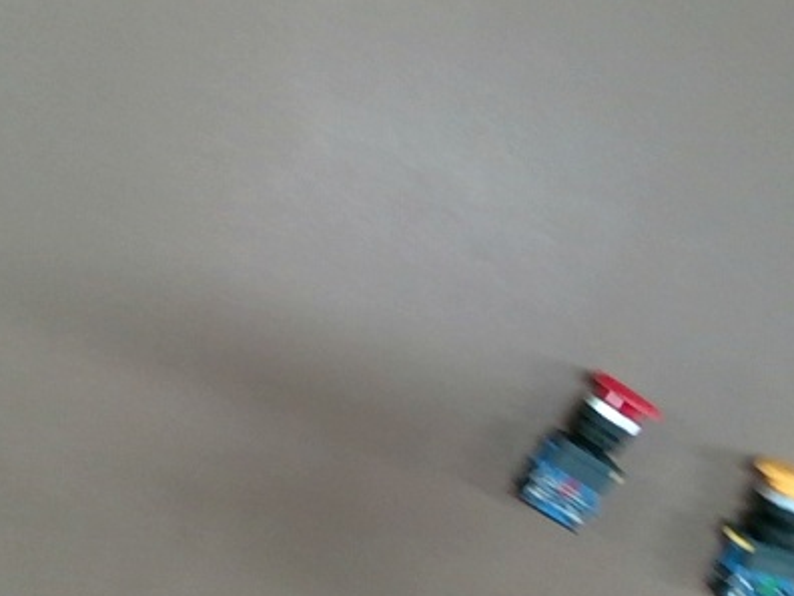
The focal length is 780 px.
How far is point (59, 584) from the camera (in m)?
0.45
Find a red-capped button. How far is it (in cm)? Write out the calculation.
Pixel: (610, 390)
Opposite edges: (592, 378), (652, 418)
Apparent span = sqrt((652 - 592)^2 + (418 - 378)^2) = 72 px
Real span: about 3.6 cm
Depth = focal length * real span / apparent span = 780 * 3.6 / 72 = 39.0 cm
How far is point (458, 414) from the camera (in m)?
0.42
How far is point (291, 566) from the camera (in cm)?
43.9
